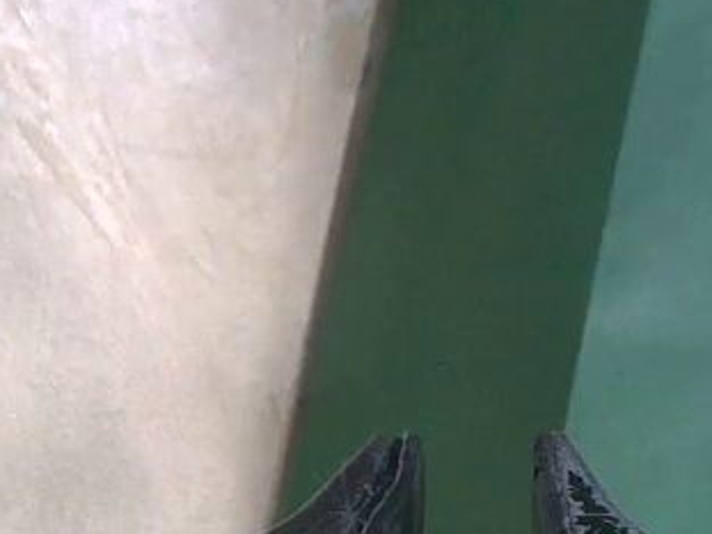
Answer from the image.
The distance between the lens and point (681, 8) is 17.8 cm.
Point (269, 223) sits 24.5 cm from the camera.
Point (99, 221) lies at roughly 22.7 cm from the camera.
